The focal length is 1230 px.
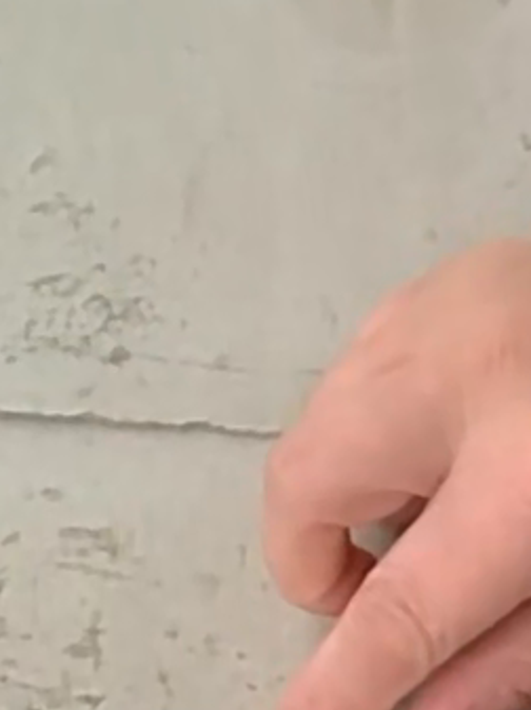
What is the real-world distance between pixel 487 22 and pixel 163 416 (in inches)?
6.07

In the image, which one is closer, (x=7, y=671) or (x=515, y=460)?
(x=515, y=460)

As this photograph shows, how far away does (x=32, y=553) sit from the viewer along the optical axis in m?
0.280

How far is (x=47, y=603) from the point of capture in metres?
0.276

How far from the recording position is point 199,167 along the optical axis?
1.063 feet

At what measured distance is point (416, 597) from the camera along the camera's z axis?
0.788ft

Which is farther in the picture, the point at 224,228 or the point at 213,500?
the point at 224,228

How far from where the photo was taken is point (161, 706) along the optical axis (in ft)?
0.879

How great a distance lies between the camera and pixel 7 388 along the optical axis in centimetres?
29.4

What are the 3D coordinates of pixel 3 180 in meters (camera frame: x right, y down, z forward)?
(-0.070, -0.047, 0.322)

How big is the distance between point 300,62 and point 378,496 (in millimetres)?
150

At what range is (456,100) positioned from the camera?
1.113 feet

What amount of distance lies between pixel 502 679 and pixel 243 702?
54 millimetres

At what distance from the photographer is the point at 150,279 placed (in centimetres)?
31.2

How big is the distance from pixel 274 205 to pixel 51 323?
0.219ft

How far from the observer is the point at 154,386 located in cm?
29.7

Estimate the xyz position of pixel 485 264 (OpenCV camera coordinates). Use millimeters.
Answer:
(48, -20, 272)

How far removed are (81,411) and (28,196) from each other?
6.5 centimetres

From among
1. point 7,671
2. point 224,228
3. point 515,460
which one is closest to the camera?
point 515,460

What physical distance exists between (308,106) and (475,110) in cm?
4.6

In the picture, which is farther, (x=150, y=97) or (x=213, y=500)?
(x=150, y=97)

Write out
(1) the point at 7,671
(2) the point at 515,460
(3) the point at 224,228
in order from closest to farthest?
(2) the point at 515,460 → (1) the point at 7,671 → (3) the point at 224,228

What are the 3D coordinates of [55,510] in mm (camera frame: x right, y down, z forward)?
(-48, 35, 285)
